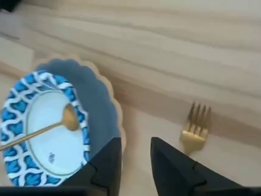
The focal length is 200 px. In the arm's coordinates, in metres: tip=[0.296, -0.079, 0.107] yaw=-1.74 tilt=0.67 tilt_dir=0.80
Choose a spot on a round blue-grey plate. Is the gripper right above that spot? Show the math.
Round blue-grey plate: pixel (100, 110)
Where the gripper would land: (190, 130)
Gap right in the picture ≈ -0.108 m
Gap up in the picture ≈ 0.022 m
Picture right, in the arm's axes = (cos(yaw), sin(yaw)) = (cos(-1.74), sin(-1.74)) = (-0.168, -0.986)
Picture up, in the arm's axes = (-sin(yaw), cos(yaw)) = (0.986, -0.168)
Move = gap right * picture right + gap up * picture up = -0.108 * (-0.168, -0.986) + 0.022 * (0.986, -0.168) = (0.040, 0.103) m
New position = tip + move = (0.296, -0.079) + (0.040, 0.103) = (0.336, 0.024) m
Length of the move = sqrt(0.040^2 + 0.103^2) = 0.110 m
Lined up (within 0.02 m)? 0.110 >= 0.02, so no
